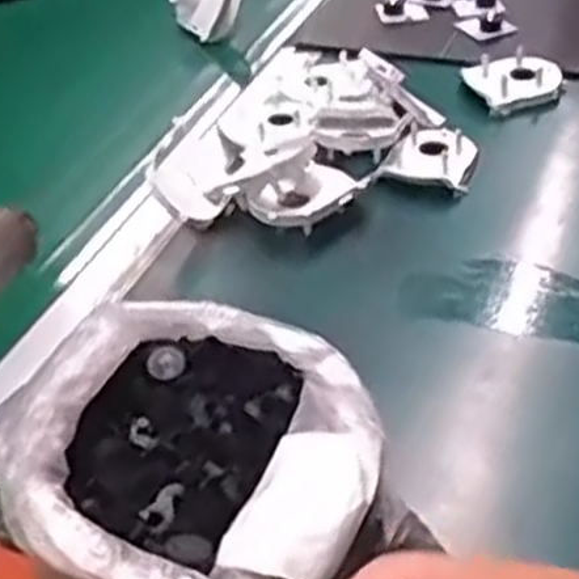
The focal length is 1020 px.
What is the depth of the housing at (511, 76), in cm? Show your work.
Edges: (472, 92), (559, 66)
Physical size ~ 7.8 cm
Size in the image = sqrt((559 - 472)**2 + (92 - 66)**2) = 91 px
Depth = focal length * physical size / size in the image = 1020 * 7.8 / 91 = 87.4 cm
